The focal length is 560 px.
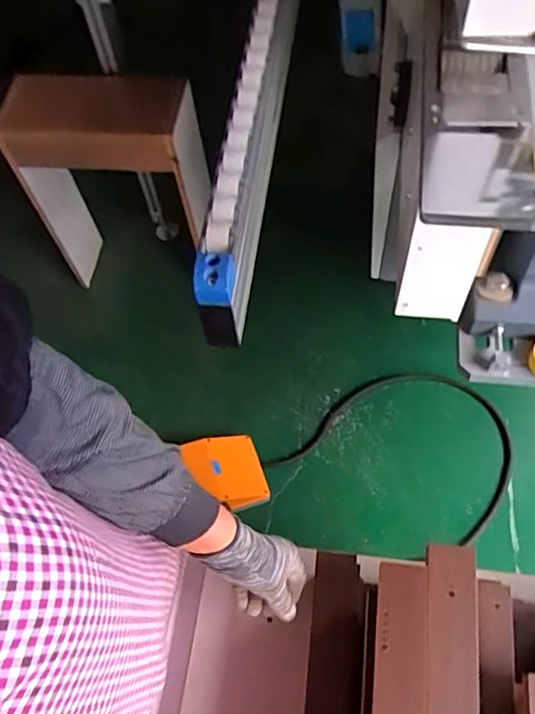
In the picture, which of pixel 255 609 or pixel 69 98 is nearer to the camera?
pixel 255 609

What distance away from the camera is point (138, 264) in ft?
6.390

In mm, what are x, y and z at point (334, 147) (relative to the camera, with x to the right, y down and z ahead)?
(195, -586, 1730)

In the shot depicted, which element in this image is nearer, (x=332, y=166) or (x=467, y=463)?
(x=467, y=463)

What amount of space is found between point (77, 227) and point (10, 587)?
1.704m

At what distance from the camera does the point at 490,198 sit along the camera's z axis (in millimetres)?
861

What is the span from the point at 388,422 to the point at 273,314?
18.48 inches

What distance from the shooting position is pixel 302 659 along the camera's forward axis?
0.710m

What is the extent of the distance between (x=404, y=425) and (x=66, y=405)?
1.243m

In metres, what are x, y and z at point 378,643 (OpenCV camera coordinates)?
(0.111, 0.284, 0.521)

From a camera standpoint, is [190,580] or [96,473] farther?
[190,580]

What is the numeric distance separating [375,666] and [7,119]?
1356 millimetres

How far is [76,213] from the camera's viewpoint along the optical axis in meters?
1.809

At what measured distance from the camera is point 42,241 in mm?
2121

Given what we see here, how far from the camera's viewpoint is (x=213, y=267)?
24.73 inches

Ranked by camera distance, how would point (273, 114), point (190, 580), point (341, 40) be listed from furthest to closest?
point (341, 40), point (273, 114), point (190, 580)

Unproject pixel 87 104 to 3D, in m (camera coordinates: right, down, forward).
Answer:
(-0.412, -0.566, 1.417)

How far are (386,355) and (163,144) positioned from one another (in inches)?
30.21

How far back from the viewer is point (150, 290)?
1886 millimetres

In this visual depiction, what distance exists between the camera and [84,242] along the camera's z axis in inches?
73.21

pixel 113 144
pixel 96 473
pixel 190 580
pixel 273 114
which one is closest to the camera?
pixel 96 473

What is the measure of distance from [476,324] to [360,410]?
0.619 metres

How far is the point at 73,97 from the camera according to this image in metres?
1.421
